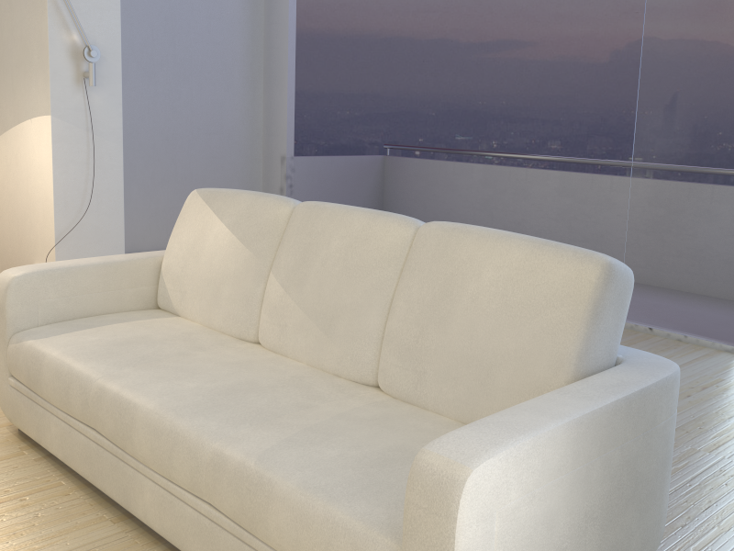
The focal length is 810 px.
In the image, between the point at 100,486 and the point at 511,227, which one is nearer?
the point at 100,486

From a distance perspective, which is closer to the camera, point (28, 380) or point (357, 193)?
point (28, 380)

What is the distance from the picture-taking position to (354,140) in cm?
996

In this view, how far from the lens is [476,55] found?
960 cm

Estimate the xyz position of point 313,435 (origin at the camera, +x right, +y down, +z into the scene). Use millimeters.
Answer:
(-128, 383, 1969)

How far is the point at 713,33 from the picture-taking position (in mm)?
4064

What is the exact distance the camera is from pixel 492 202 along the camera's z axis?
6602 millimetres

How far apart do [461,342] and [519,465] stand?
623 mm

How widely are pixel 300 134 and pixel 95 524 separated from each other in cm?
810

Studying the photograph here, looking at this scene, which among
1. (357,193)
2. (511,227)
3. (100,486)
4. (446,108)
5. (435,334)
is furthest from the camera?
(446,108)

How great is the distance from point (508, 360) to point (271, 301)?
961 mm

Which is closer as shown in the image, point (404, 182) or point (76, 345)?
point (76, 345)

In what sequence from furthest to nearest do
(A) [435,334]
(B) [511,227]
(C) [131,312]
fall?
(B) [511,227], (C) [131,312], (A) [435,334]

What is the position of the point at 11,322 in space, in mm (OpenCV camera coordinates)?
(-1224, 162, 2860)

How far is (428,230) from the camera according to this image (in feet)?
7.56

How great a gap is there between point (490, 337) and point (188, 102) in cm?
488

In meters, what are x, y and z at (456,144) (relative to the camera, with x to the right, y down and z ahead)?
(1.09, -1.59, 9.83)

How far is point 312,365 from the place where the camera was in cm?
250

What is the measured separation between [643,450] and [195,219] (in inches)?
73.9

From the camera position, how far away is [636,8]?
9.28 meters

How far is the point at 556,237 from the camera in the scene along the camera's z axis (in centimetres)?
619

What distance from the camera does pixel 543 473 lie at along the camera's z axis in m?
1.56

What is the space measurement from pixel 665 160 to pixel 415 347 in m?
2.72
